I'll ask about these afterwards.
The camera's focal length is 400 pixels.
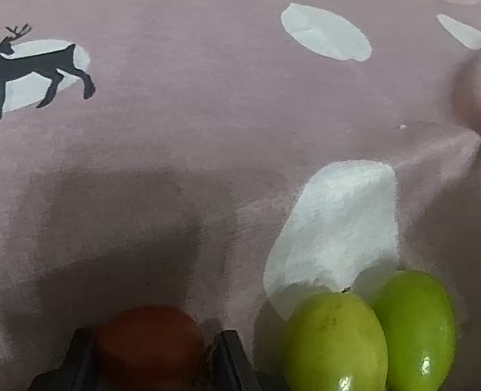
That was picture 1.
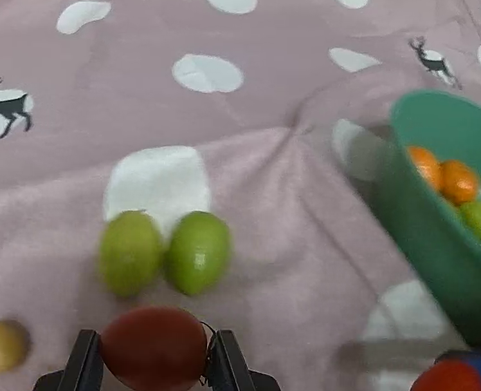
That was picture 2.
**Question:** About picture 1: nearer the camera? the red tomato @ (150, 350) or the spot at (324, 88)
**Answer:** the red tomato @ (150, 350)

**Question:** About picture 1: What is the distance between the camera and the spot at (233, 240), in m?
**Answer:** 0.12 meters

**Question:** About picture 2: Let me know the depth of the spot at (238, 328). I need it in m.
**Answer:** 0.20 meters

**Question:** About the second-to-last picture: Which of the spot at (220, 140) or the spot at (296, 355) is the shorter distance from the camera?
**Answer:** the spot at (296, 355)

